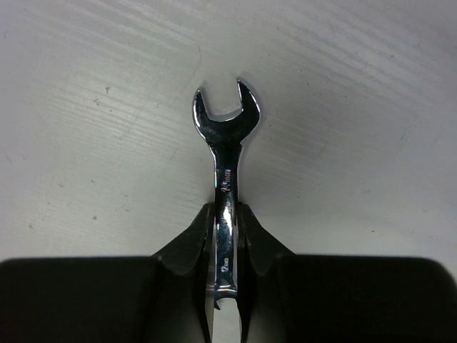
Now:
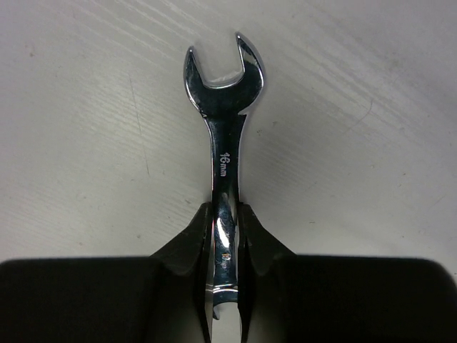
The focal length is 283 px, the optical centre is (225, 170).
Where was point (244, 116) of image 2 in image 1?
moved
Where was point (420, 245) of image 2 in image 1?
[319, 204]
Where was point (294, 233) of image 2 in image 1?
[177, 205]
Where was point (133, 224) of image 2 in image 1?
[18, 213]
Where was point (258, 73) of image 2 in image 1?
moved
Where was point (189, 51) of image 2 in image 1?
moved
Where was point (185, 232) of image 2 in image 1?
on the gripper
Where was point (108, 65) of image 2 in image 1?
out of view
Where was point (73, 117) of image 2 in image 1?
out of view
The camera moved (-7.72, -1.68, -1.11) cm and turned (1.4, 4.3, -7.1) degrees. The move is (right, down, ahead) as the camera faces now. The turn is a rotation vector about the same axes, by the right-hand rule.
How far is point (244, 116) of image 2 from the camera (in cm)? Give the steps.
In image 1: it moved, so can't triangulate
Depth by eye ≈ 12.2 cm
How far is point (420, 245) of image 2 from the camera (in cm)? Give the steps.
In image 1: (319, 204)
Lens distortion: small
Without the rotation = (319, 204) rotated by (-1.4, -4.3, 7.1) degrees = (291, 220)
Shift in x = 291 − 420 = -129 px
Pixels from centre = 291 − 225 = 66 px
Depth = (focal length × move right − pixels from centre × move ahead) ÷ shift = (283 × (-7.72) − 66 × (-1.11)) ÷ (-129) = (-2184.76 − (-73.26)) ÷ (-129) = -2111.5 ÷ (-129) = 16.4 cm
